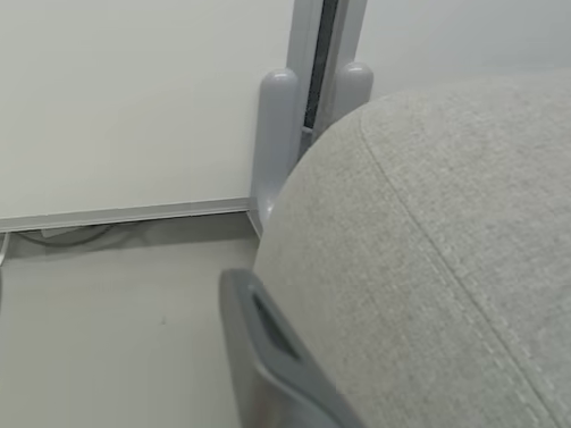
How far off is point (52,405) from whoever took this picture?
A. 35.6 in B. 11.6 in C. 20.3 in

C.

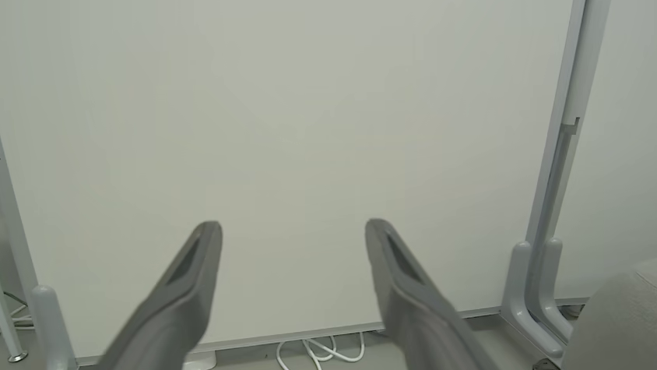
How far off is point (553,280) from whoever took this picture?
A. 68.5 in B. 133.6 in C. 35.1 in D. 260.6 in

C.

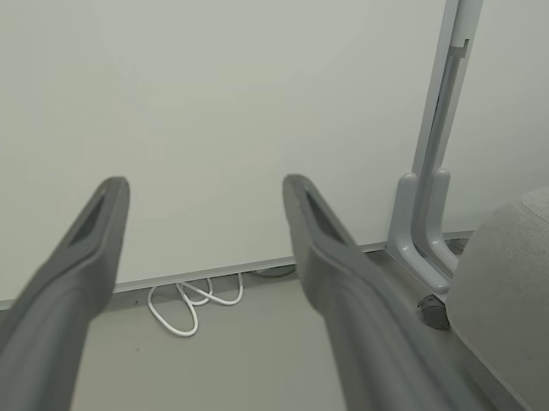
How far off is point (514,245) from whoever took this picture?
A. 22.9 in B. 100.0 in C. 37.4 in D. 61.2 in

A.

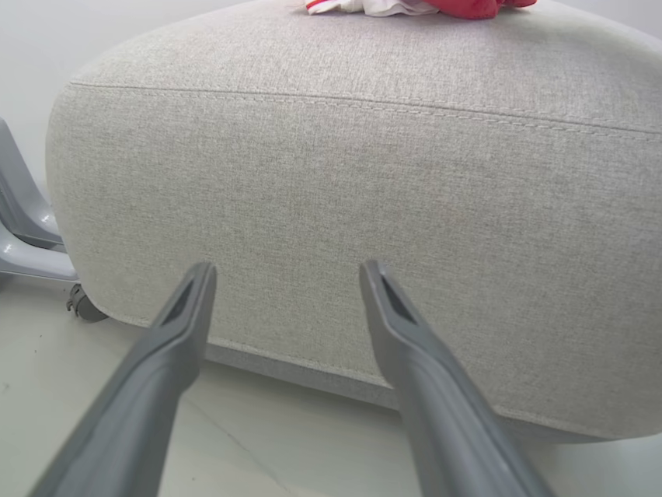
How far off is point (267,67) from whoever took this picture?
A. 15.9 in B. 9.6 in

B.

